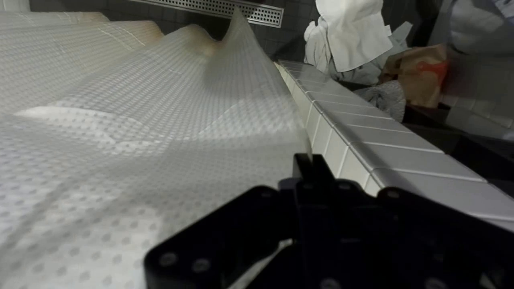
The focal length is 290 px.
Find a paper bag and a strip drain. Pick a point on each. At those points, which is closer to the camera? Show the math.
Paper bag: at (416, 66), depth ≈ 98.8 cm
Strip drain: at (261, 14), depth ≈ 114.4 cm
Comparison: 98.8 < 114.4
Closer to the camera: paper bag
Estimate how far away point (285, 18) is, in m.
1.161
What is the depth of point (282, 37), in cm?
119.1
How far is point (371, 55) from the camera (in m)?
1.155
